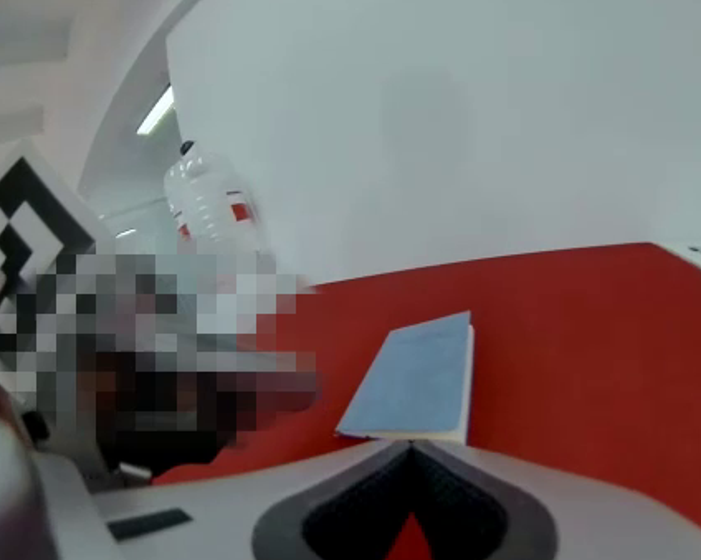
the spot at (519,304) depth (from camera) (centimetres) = 38
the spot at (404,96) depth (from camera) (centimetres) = 61
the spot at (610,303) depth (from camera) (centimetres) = 27
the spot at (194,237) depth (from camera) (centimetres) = 79
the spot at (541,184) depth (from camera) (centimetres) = 53
